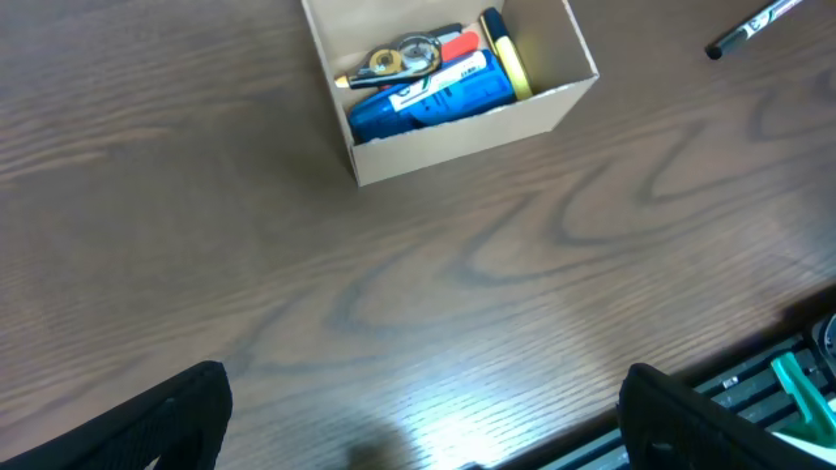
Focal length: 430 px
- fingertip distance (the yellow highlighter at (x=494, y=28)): 38.6 cm
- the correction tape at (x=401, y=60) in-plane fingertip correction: left: 1.7 cm and up: 4.7 cm
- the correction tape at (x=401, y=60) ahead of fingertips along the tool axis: 32.9 cm
